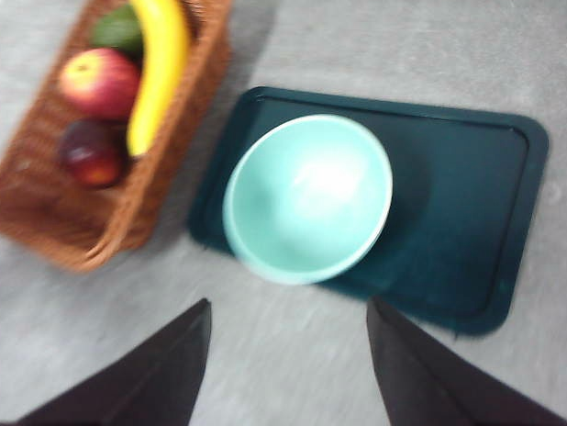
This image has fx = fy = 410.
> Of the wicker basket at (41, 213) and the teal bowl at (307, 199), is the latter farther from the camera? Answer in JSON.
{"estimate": false}
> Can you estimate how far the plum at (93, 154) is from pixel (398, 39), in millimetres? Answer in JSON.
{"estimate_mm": 292}
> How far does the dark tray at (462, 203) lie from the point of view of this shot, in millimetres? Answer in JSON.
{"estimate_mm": 298}
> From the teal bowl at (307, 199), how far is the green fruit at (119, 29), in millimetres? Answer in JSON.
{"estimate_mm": 256}
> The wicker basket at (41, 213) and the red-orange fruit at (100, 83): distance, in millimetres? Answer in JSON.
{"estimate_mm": 152}
